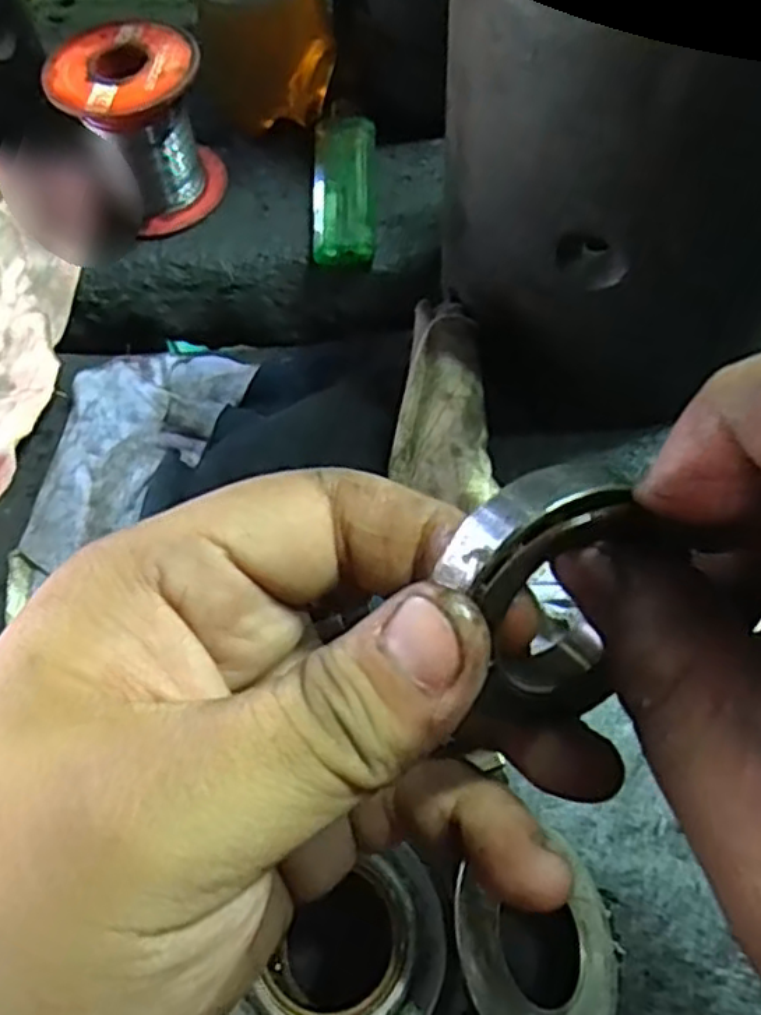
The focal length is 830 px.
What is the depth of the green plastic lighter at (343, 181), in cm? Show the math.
Opposite edges: (343, 117), (342, 266)
Real span ≈ 5.7 cm
Apparent span = sqrt((343 - 342)^2 + (266 - 117)^2) = 149 px
Distance = focal length * real span / apparent span = 830 * 5.7 / 149 = 31.8 cm
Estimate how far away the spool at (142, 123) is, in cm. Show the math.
Opposite edges: (85, 31), (209, 214)
Real span ≈ 8.2 cm
Apparent span = sqrt((209 - 85)^2 + (214 - 31)^2) = 221 px
Distance = focal length * real span / apparent span = 830 * 8.2 / 221 = 30.8 cm
